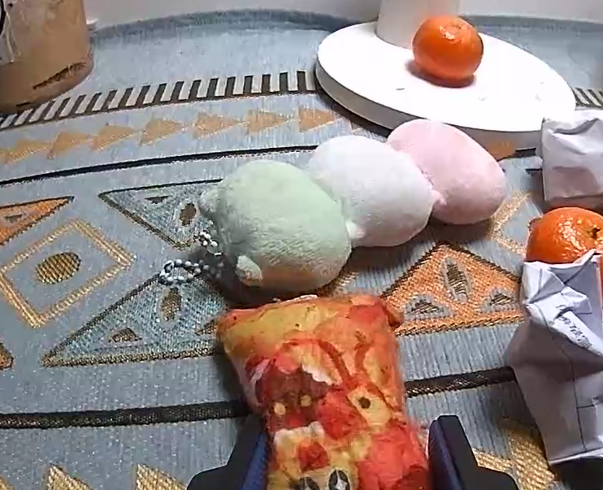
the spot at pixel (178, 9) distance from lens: 13.2 inches
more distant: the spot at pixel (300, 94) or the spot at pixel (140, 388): the spot at pixel (300, 94)
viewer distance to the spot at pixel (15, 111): 10.8 inches
